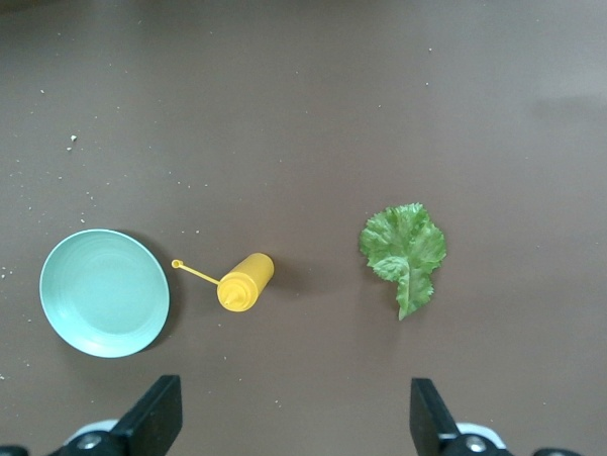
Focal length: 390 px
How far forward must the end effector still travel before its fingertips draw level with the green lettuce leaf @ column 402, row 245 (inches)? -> Moving straight along its axis, the tool tip reaches the level of the green lettuce leaf @ column 402, row 245 after 16.1 inches.
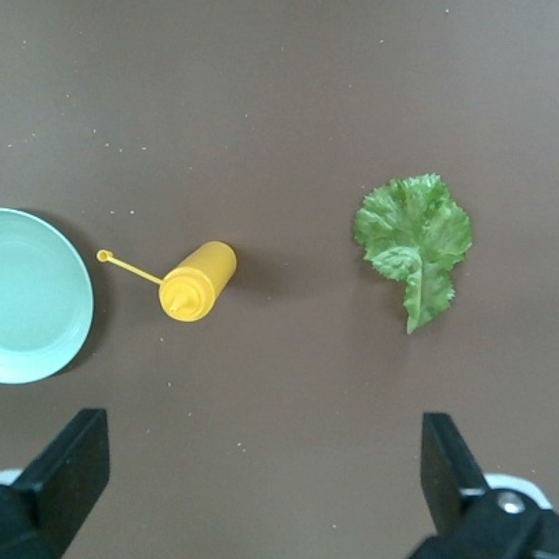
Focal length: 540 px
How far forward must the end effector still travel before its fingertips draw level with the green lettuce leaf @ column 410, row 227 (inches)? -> Moving straight along its axis, the tool tip reaches the level of the green lettuce leaf @ column 410, row 227 after 16.1 inches.
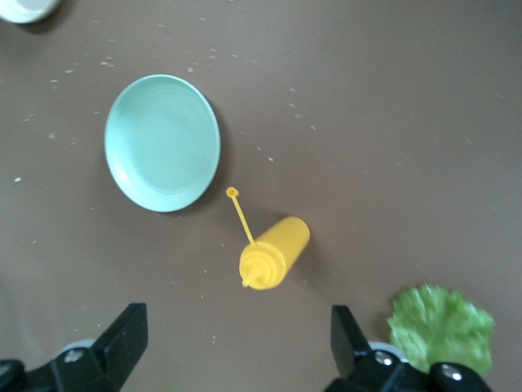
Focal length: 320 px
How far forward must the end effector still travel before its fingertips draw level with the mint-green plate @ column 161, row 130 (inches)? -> Moving straight along its axis, the tool tip reaches the level of the mint-green plate @ column 161, row 130 after 13.2 inches.
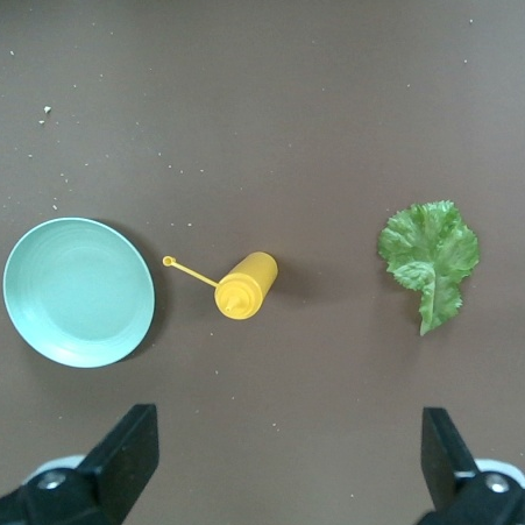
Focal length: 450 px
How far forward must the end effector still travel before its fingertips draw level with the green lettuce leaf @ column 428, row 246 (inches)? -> Moving straight along its axis, the tool tip reaches the level of the green lettuce leaf @ column 428, row 246 after 15.9 inches.
